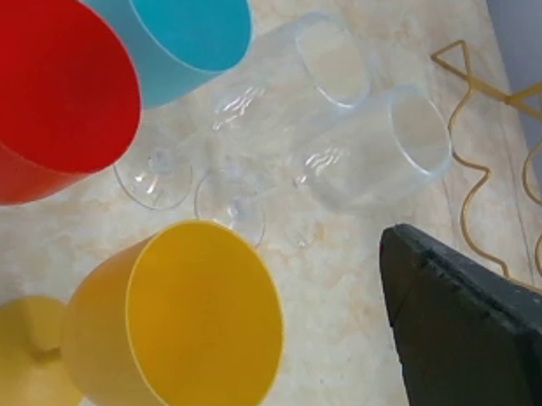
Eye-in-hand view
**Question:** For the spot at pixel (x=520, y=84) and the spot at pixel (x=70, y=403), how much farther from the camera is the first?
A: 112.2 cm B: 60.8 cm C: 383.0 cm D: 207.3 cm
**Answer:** B: 60.8 cm

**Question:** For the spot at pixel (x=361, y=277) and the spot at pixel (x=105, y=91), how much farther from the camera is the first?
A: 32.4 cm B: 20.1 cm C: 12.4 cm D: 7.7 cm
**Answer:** A: 32.4 cm

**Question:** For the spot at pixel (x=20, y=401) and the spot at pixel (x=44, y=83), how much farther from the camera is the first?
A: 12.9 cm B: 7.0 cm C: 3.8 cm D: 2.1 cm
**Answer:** B: 7.0 cm

